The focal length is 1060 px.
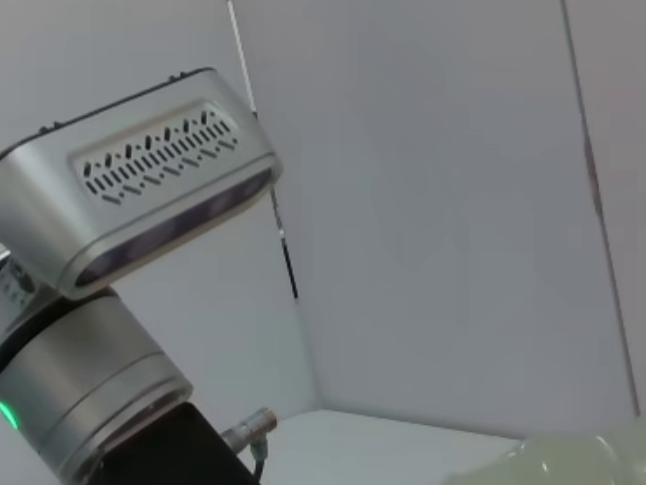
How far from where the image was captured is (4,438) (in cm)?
90.8

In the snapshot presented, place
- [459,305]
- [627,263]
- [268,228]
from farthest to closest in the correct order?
1. [268,228]
2. [459,305]
3. [627,263]

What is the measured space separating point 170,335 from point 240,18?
30.9 cm

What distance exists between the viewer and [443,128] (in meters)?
0.82

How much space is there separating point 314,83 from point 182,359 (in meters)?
0.28

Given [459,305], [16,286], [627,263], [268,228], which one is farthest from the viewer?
[268,228]

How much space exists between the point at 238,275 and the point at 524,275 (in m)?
0.34

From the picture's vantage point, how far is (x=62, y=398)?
1.130 ft

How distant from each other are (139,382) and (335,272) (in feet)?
2.11

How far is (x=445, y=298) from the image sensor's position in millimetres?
862

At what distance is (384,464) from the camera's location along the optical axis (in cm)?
83.0

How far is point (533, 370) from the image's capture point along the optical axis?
79.4cm

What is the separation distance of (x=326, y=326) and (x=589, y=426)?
326 mm

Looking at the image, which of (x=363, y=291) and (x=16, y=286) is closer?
(x=16, y=286)

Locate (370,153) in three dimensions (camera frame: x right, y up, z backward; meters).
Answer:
(0.039, 0.075, -0.902)

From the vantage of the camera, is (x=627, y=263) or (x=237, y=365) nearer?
(x=627, y=263)

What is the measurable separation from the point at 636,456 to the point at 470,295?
248mm

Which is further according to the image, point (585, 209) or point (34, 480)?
point (34, 480)

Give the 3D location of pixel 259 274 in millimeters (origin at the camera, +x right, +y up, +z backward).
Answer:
(-62, -31, -1043)

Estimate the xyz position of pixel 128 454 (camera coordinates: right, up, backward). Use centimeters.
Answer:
(-6.4, -7.0, -34.2)

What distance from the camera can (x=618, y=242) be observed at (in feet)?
2.30

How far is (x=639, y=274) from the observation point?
2.270 feet

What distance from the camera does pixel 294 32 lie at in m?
0.95
